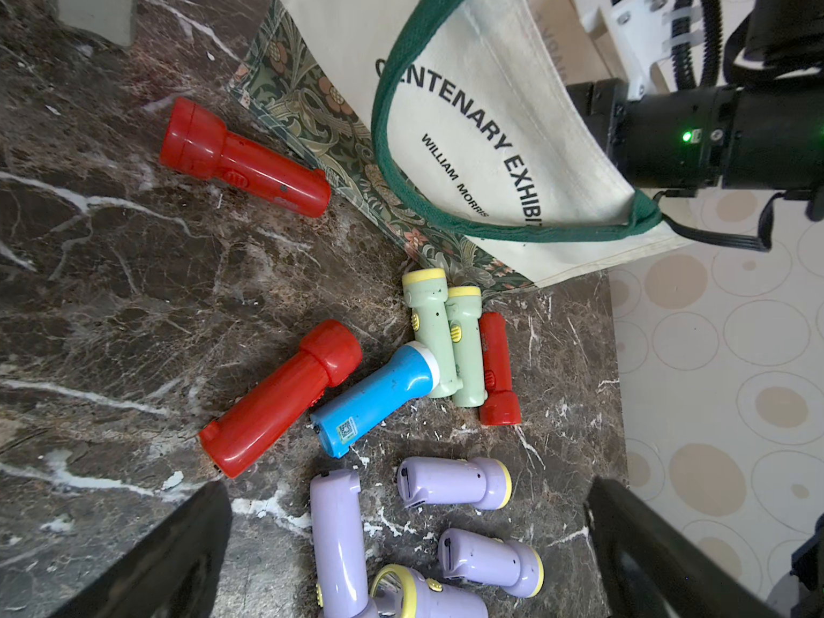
Q: Would a gripper entering from the left border of the photo reach the marble located at (107, 289) sooner than one entering from the right border?
A: yes
Q: Which way, right or left in the camera view, would the red flashlight located at (236, 439) need to slide to close the horizontal gap with the marble located at (107, 289)?
A: left
Q: Looking from the camera, where would a wedge on the red flashlight located at (236, 439) stop it from drifting sideways into the lilac flashlight located at (435, 481), left or right?
A: right
Q: Turn the image a quarter turn anticlockwise: which of the red flashlight located at (236, 439) or the marble located at (107, 289) is then nearer the left-hand edge?
A: the marble
